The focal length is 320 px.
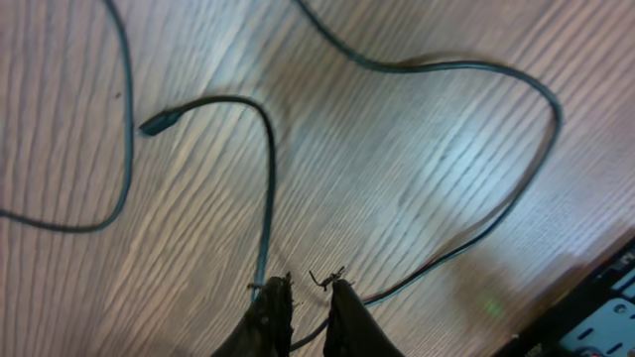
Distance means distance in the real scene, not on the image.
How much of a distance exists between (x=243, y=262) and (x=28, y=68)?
0.650 ft

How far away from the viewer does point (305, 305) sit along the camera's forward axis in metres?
0.295

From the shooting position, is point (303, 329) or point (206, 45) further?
point (303, 329)

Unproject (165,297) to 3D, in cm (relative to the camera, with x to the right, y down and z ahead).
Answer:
(-13.3, 10.7, 28.5)

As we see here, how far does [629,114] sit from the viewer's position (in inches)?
8.96

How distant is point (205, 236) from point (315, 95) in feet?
0.465

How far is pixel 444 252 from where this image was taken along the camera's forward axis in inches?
10.79

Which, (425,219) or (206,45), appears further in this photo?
(425,219)

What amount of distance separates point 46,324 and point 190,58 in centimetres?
28.5

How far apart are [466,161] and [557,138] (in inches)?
2.62

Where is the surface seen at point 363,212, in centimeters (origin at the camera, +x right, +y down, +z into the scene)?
(3.9, 2.8, 25.5)

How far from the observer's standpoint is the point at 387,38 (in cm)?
20.2

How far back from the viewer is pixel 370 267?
0.914ft

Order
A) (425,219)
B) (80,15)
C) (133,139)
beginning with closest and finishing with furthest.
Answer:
(80,15) → (133,139) → (425,219)

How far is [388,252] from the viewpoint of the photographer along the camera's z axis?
0.272 metres

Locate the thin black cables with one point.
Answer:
(270, 198)

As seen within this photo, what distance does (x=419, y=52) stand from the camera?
206 mm

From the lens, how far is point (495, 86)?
0.711 feet
